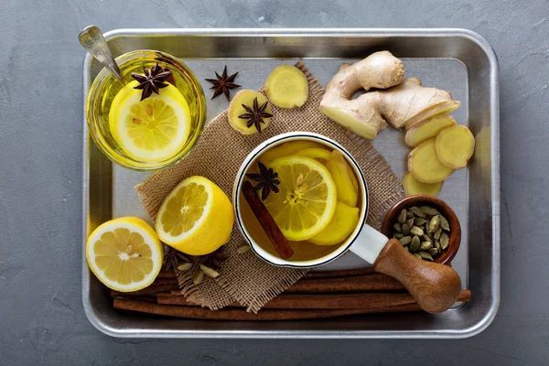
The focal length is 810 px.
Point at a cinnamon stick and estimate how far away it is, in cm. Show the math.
Location: (262, 315)
Opposite edges: (116, 306), (468, 298)
Apparent size = sqrt((468 - 116)**2 + (306 - 298)**2) = 352 px
Actual size ~ 27.9 cm
Distance = focal length * actual size / apparent size = 810 * 27.9 / 352 = 64.2 cm
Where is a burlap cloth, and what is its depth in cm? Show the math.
Location: (223, 172)
Opposite edges: (177, 271), (342, 128)
Apparent size = sqrt((342 - 177)**2 + (271 - 128)**2) = 218 px
Actual size ~ 17.2 cm
Distance = focal length * actual size / apparent size = 810 * 17.2 / 218 = 63.9 cm
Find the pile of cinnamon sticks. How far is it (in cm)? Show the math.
Location: (286, 303)
Opposite edges: (116, 303), (468, 292)
Apparent size = sqrt((468 - 116)**2 + (303 - 292)**2) = 352 px
Actual size ~ 27.9 cm
Distance = focal length * actual size / apparent size = 810 * 27.9 / 352 = 64.2 cm
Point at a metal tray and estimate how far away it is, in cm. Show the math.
Location: (324, 59)
Opposite edges: (86, 176), (496, 157)
Apparent size = sqrt((496 - 86)**2 + (176 - 157)**2) = 410 px
Actual size ~ 32.9 cm
Distance = focal length * actual size / apparent size = 810 * 32.9 / 410 = 65.0 cm
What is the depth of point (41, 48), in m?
0.671
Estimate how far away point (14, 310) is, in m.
0.674
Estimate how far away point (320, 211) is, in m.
0.599
